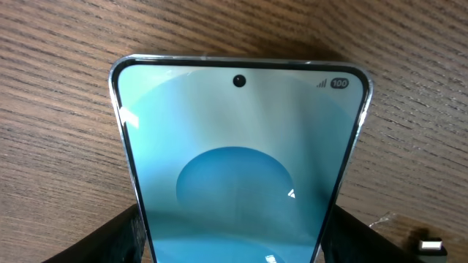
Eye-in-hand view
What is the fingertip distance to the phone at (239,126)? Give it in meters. 0.046 meters
